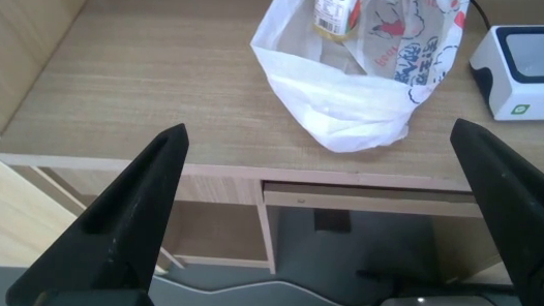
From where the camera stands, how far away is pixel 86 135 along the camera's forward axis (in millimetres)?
424

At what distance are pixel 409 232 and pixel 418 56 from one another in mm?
743

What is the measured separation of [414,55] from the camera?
0.463m

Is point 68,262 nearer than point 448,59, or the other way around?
point 68,262

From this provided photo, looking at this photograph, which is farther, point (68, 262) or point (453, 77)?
point (453, 77)

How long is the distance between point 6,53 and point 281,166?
37.4cm

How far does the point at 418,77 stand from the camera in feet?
1.424

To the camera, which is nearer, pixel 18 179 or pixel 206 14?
pixel 18 179

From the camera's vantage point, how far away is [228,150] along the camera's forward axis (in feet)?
1.337

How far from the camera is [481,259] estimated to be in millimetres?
779

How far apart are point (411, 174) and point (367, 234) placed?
718 millimetres

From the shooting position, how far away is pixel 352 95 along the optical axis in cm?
35.8

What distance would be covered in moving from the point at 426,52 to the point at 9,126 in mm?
552

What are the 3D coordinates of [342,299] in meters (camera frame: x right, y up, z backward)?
(0.203, -0.416, -0.957)

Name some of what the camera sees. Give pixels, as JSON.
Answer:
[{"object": "bag", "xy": [369, 69]}]

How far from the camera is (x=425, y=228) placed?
1.055 meters

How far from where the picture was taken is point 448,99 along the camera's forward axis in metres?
0.449

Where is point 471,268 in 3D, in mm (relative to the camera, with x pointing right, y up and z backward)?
(498, -288, -822)
